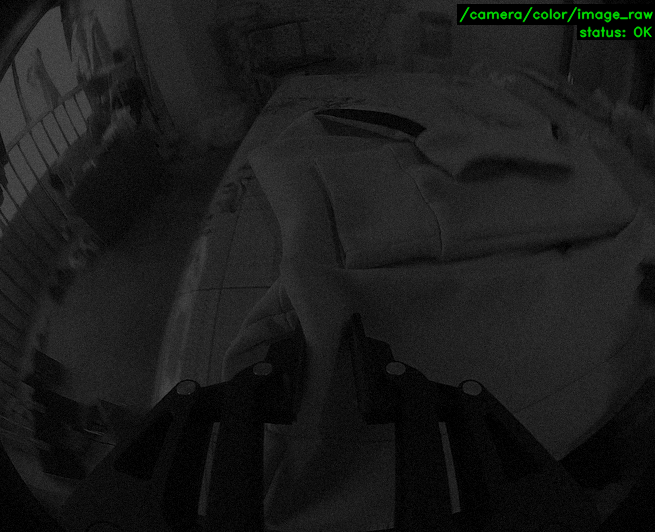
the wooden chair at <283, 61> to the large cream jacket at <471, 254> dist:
154.9 cm
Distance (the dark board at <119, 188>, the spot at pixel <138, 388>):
93.2 cm
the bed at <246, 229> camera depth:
19.5 cm
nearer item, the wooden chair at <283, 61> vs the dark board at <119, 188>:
the dark board
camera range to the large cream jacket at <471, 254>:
14.2 cm
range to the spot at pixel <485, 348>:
11.4 cm
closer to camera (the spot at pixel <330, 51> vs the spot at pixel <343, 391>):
the spot at pixel <343, 391>
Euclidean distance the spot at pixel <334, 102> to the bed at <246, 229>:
29.7 cm
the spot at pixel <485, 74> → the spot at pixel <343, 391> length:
91.8 cm
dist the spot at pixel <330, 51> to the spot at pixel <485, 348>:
196.5 cm
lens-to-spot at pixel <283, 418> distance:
6.5 cm
